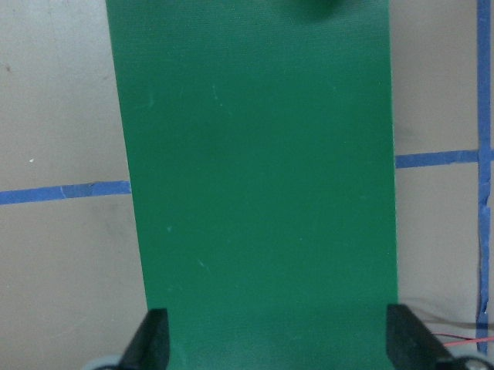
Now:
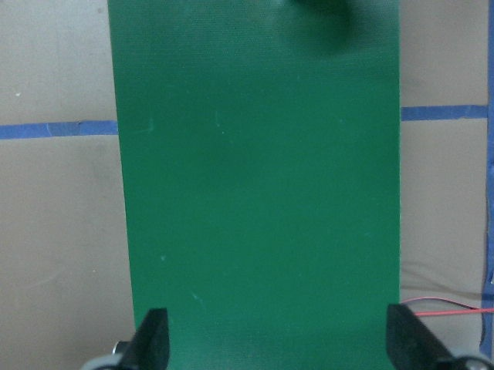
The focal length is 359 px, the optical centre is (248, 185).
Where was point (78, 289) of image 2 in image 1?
[99, 337]
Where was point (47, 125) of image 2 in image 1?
[61, 188]
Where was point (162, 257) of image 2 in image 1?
[181, 324]
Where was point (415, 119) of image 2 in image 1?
[409, 166]
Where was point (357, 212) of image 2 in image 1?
[359, 274]
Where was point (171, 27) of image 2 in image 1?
[180, 117]
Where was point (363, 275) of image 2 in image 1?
[366, 330]
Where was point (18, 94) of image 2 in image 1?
[31, 160]
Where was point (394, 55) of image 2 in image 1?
[387, 132]
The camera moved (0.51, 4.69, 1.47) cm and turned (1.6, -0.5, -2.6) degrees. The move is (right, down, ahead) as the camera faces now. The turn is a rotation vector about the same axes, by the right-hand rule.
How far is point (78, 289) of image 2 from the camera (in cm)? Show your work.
In image 1: (99, 337)
Lens distortion: small
With the camera's turn undone = (99, 337) rotated by (-1.6, 0.5, 2.6) degrees = (94, 341)
Shift in y = 341 - 289 = 52 px
Pixels from centre = 341 - 185 = 156 px
Depth = (focal length * move down - pixels from centre * move ahead) / shift = (359 * 4.69 - 156 * 1.47) / 52 = (1683.71 - 229.32) / 52 = 1454.39 / 52 = 28.0 cm
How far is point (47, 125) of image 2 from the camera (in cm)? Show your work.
In image 1: (61, 188)
Lens distortion: small
With the camera's turn undone = (61, 188) rotated by (-1.6, 0.5, 2.6) degrees = (65, 190)
Shift in y = 190 - 125 = 65 px
Pixels from centre = 190 - 185 = 5 px
Depth = (focal length * move down - pixels from centre * move ahead) / shift = (359 * 4.69 - 5 * 1.47) / 65 = (1683.71 - 7.35) / 65 = 1676.36 / 65 = 25.8 cm
